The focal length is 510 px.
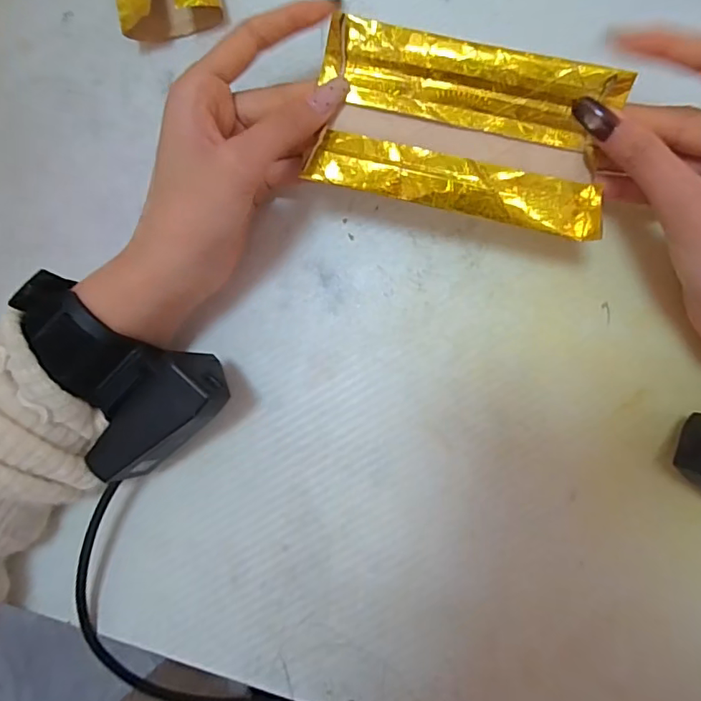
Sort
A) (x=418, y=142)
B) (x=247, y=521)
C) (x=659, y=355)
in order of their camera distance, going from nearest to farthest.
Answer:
(x=418, y=142) → (x=659, y=355) → (x=247, y=521)

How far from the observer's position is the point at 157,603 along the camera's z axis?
0.284m

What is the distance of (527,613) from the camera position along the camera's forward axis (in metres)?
0.262

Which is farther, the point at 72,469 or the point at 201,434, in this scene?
the point at 201,434

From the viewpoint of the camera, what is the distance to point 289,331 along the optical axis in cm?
27.5

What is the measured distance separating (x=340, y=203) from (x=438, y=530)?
0.175 m

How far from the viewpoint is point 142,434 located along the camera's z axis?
24.3 centimetres

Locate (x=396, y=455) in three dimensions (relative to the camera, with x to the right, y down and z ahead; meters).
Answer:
(0.024, 0.052, 0.269)

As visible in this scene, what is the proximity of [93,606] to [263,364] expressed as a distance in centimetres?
15.1

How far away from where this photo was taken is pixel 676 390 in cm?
24.9

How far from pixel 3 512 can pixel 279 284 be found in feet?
0.544

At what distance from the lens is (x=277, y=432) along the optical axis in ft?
0.911

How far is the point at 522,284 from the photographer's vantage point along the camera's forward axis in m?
0.262

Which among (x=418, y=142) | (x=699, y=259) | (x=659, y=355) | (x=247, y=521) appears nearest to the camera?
(x=699, y=259)

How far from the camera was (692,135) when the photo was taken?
201mm

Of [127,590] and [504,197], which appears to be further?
[127,590]

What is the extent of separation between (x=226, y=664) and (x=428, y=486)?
137 mm

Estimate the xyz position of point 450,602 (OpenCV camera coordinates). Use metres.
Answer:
(0.049, 0.120, 0.265)

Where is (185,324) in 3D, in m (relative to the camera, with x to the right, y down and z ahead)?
(-0.087, -0.015, 0.270)

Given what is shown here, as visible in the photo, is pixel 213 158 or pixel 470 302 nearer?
pixel 213 158

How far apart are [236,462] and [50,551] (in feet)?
0.358

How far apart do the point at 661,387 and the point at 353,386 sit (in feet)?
0.496

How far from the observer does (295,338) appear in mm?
274
